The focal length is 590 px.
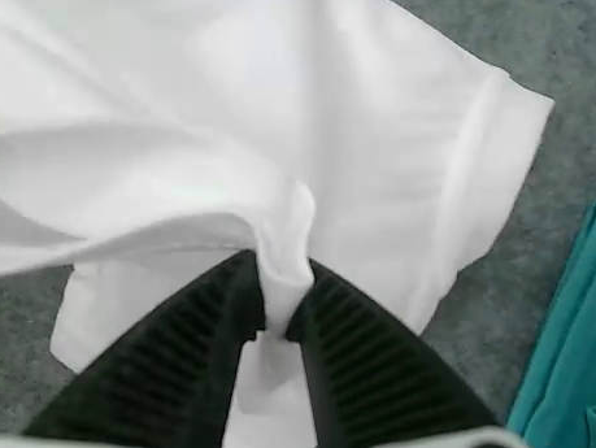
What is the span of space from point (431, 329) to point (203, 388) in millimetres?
168

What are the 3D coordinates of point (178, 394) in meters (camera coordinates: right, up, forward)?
(-0.018, -0.026, 0.091)

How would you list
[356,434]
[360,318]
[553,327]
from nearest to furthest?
[356,434] < [360,318] < [553,327]

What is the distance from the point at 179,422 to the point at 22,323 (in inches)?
6.53

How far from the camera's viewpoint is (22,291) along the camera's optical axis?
0.23 metres

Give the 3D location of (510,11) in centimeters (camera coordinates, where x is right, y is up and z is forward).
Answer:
(8.7, 8.7, 23.5)

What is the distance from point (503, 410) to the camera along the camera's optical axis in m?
0.25

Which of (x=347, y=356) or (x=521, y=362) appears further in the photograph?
(x=521, y=362)

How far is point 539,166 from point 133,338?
0.642ft

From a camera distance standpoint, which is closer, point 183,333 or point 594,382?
point 183,333

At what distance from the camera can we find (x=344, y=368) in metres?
0.10

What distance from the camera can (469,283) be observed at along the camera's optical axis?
244 millimetres

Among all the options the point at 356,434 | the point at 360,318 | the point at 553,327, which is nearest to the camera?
the point at 356,434

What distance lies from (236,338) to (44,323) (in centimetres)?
14.5

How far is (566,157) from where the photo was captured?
0.799 ft

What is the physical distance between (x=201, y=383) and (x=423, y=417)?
34 millimetres

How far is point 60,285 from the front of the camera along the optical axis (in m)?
0.23

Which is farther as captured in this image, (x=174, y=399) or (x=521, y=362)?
(x=521, y=362)

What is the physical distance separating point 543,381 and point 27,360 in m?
0.20

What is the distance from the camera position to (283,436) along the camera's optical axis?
0.790ft

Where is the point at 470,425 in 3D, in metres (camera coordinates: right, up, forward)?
(0.024, -0.028, 0.085)

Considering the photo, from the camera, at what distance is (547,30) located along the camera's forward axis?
0.779 ft

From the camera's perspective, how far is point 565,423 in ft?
0.81
